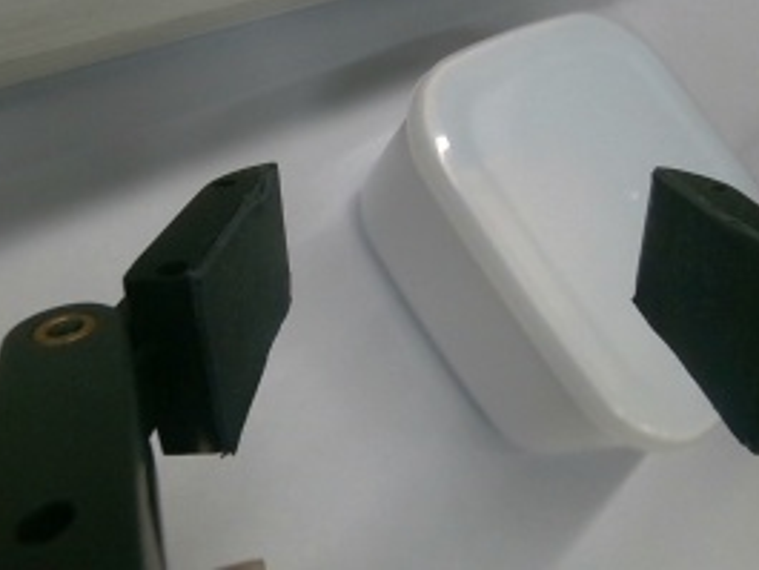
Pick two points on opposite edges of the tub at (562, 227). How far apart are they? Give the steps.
Real size ≈ 12.1 cm
Edge pixels: (446, 61), (712, 427)
Size in the image = √((712 - 446)² + (427 - 61)²) = 452 px
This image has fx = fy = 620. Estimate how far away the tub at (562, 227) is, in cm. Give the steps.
Depth = focal length · real size / size in the image = 620 · 12.1 / 452 = 16.6 cm
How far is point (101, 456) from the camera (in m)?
0.053
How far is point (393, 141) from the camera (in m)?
0.188
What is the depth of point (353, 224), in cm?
21.6
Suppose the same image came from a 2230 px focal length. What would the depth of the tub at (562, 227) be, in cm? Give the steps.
Depth = focal length · real size / size in the image = 2230 · 12.1 / 452 = 59.7 cm
